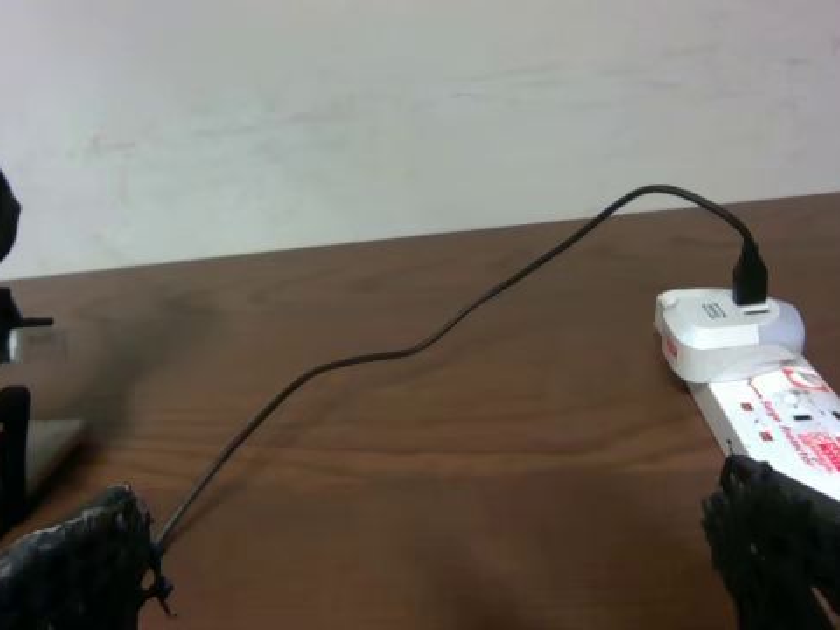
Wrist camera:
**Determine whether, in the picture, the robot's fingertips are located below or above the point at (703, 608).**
above

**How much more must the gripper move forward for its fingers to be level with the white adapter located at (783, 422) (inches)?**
6.5 in

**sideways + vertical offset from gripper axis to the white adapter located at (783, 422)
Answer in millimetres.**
187 mm right / 97 mm down

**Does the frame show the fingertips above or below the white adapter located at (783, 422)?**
below

